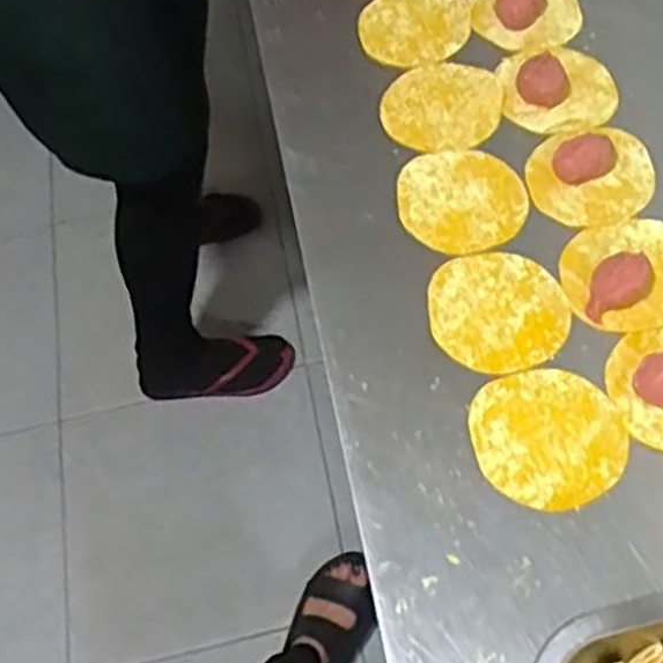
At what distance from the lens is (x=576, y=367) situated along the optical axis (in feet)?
1.69

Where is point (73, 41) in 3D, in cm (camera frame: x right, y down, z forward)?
(-30.1, -34.0, 106.7)

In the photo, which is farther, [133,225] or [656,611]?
[133,225]

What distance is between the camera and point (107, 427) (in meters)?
1.45

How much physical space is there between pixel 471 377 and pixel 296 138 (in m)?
0.23

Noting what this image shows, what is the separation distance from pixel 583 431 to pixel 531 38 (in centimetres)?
30.9

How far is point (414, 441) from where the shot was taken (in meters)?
0.51

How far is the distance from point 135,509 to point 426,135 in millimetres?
927

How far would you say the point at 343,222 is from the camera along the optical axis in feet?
1.93

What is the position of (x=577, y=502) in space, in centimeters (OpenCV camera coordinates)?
(13.4, 9.3, 47.8)

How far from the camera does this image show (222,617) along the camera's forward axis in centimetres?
126.8

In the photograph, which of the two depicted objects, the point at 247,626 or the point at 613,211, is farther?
the point at 247,626

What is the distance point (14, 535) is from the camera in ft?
4.40

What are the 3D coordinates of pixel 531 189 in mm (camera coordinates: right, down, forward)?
(132, -94, 578)

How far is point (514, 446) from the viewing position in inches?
19.54

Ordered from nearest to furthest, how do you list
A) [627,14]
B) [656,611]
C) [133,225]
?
[656,611] < [627,14] < [133,225]

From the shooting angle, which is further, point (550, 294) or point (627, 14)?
point (627, 14)

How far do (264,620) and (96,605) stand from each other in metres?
0.23

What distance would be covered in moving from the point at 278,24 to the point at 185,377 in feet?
2.66

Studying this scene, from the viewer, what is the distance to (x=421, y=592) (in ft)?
1.53

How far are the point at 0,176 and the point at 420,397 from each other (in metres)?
1.52

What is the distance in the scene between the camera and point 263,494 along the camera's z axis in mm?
1368

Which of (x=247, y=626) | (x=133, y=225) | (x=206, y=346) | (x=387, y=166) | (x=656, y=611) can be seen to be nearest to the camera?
(x=656, y=611)
